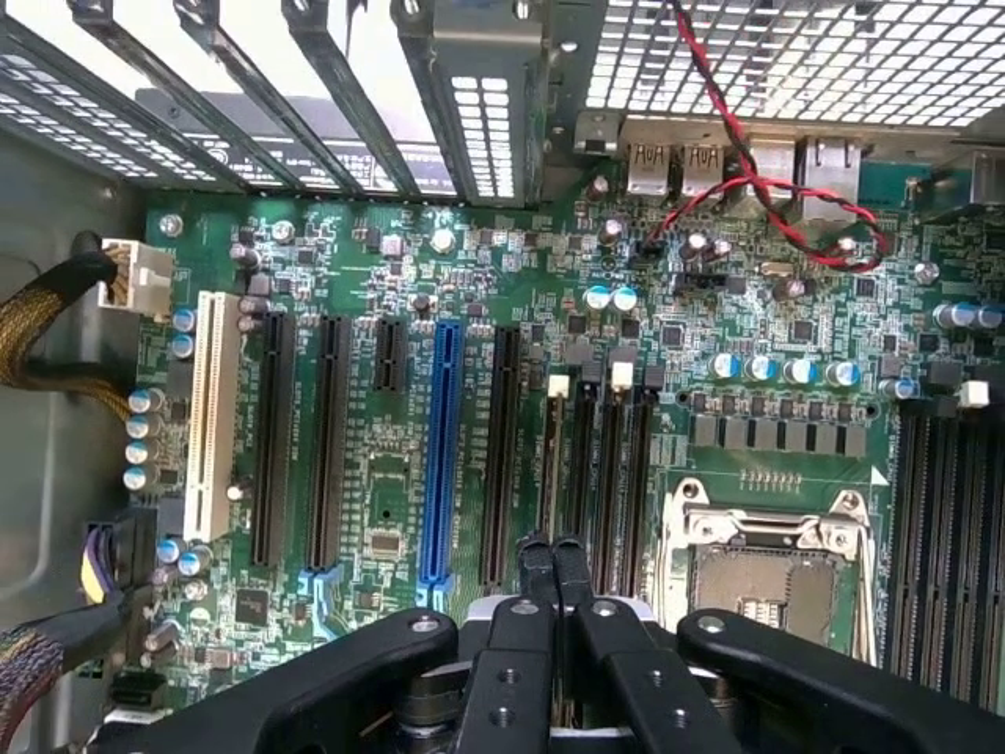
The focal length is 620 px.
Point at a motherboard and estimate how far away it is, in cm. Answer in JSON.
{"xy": [388, 391], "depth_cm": 21.9}
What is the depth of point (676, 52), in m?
0.15
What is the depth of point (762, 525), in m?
0.22
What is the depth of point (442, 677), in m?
0.10
